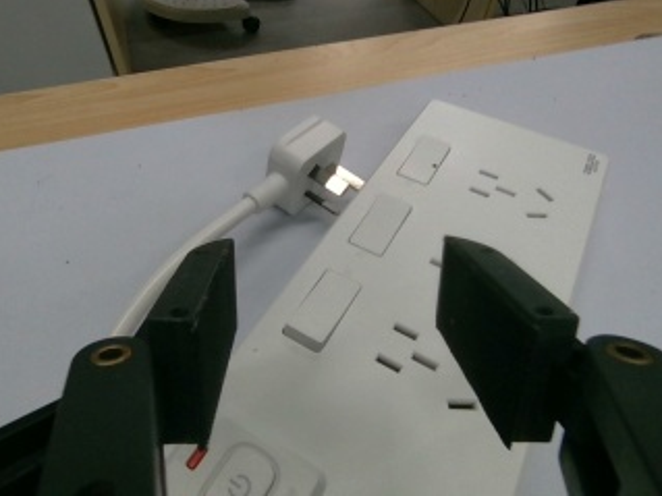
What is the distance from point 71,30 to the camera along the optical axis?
1118mm

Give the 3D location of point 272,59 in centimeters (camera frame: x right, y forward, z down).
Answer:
(-4.5, 33.8, -14.4)

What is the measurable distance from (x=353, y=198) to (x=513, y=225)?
6.4 cm

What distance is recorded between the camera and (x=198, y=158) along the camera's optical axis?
0.754 ft

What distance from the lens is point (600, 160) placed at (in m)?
0.209

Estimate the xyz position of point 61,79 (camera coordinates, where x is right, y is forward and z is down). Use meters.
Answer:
(-0.764, 1.197, -0.478)

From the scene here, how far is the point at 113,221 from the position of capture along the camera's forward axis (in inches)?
7.80

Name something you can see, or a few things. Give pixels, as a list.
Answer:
- white power strip (430, 310)

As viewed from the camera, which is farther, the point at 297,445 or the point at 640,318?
the point at 640,318

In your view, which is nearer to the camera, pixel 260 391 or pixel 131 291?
pixel 260 391

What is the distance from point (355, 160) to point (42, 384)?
172 millimetres

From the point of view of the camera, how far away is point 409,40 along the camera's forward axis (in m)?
0.365

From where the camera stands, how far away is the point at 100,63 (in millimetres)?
1208

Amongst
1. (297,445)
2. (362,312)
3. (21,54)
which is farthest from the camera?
(21,54)

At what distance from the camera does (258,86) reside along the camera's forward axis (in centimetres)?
31.3

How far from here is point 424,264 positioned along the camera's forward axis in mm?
164

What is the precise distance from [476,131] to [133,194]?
6.52 inches

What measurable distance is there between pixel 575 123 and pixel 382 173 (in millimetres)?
146
